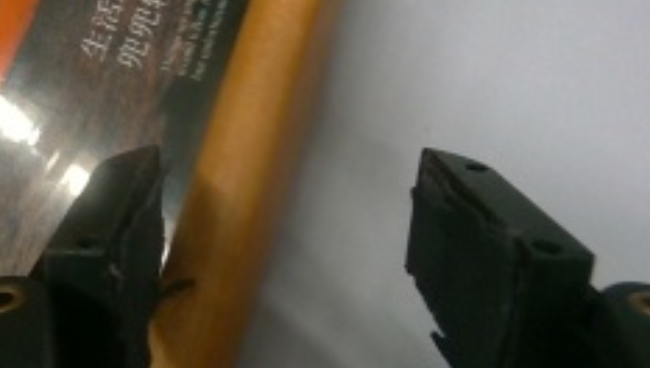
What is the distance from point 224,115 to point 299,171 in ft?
0.134

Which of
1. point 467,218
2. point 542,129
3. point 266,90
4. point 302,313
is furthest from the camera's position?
point 542,129

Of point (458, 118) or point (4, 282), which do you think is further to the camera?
point (458, 118)

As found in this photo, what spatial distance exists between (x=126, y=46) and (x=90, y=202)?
55 mm

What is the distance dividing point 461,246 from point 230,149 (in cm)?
4.4

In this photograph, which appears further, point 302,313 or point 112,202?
point 302,313

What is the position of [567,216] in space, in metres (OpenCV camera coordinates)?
(0.052, 0.007, 0.142)

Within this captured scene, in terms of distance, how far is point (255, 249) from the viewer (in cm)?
11.0

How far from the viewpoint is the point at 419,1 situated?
174 mm

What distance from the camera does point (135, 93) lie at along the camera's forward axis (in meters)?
0.117

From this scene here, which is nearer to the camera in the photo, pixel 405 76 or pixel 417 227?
pixel 417 227

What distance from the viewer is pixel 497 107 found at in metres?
0.156

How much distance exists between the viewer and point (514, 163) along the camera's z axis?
5.85 inches

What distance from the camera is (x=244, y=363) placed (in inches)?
4.99

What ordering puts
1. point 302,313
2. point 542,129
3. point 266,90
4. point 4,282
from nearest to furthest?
point 4,282, point 266,90, point 302,313, point 542,129

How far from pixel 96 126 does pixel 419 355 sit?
0.080 metres

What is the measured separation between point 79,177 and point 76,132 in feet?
0.050

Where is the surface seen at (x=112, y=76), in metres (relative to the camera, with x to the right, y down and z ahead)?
(-0.043, -0.022, 0.118)

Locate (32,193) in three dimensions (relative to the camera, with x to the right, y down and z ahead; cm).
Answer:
(-5.8, 0.2, 11.3)

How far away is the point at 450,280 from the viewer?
9.0cm

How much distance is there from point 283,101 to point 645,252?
0.083 m

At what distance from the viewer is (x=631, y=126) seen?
15.3 centimetres

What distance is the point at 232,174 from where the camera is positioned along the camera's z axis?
10.8 cm
